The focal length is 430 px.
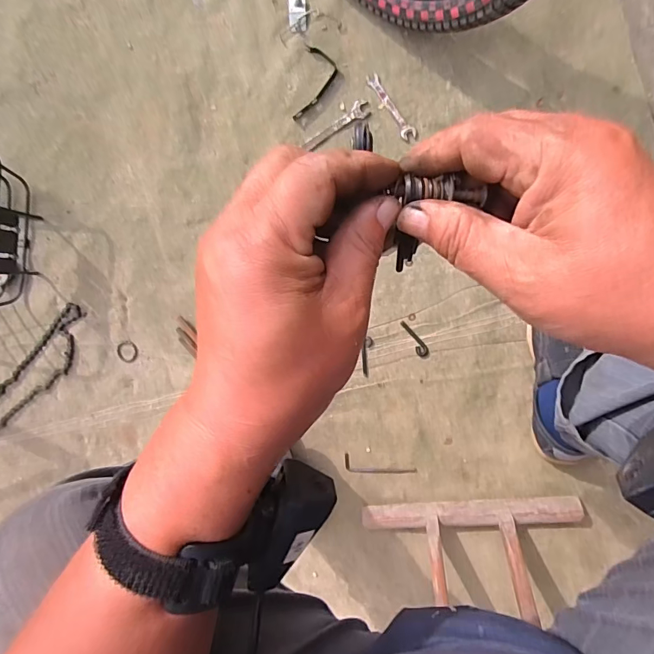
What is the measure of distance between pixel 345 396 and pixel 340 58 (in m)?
0.524

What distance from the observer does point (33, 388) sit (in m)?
0.754

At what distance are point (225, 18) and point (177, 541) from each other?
30.07 inches

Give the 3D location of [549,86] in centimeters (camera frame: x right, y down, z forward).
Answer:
(32.2, -34.8, 62.2)

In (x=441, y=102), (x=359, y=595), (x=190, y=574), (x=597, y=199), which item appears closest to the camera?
(x=597, y=199)

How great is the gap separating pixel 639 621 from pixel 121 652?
30.8 centimetres

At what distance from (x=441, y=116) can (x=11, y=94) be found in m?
0.697

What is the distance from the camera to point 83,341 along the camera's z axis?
28.91 inches

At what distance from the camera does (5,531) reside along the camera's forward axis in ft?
0.907

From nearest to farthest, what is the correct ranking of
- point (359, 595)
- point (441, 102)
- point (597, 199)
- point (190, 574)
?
point (597, 199) < point (190, 574) < point (441, 102) < point (359, 595)

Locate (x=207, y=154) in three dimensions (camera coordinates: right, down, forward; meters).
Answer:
(-0.192, -0.279, 0.694)

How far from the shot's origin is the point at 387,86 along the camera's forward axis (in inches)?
25.68

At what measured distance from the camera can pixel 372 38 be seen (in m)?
0.652

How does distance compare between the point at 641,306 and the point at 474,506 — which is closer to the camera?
the point at 641,306

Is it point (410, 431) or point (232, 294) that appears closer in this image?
point (232, 294)

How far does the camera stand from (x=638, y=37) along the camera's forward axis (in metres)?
0.605

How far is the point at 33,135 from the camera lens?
705 mm

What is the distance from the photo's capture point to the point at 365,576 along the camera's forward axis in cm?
70.4

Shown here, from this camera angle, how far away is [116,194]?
71.0 centimetres

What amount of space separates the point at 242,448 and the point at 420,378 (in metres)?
0.535

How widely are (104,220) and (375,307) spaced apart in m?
0.470

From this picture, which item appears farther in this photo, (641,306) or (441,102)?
(441,102)

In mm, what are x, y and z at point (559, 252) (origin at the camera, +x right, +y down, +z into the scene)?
(85, -27, 157)
